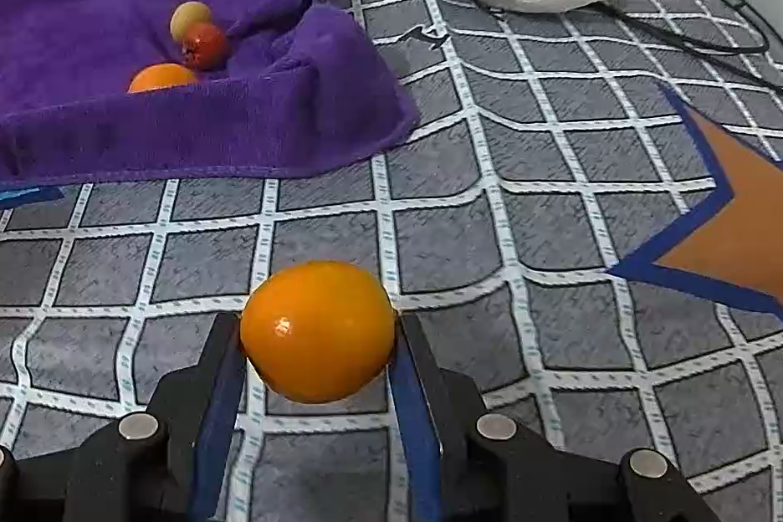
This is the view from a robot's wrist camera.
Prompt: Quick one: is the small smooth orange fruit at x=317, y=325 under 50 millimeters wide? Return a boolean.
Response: True

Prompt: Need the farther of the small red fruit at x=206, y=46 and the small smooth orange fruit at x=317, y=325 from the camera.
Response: My answer is the small red fruit.

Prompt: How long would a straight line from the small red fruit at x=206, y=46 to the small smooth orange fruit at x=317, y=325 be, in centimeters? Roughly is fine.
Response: Just about 19 centimeters.

